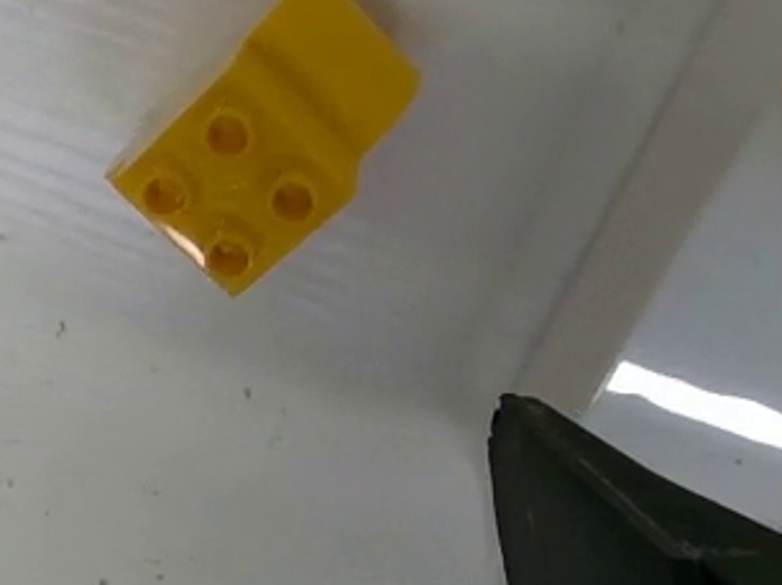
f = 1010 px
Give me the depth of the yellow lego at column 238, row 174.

17.7 centimeters

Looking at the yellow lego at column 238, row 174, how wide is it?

3.1 centimeters

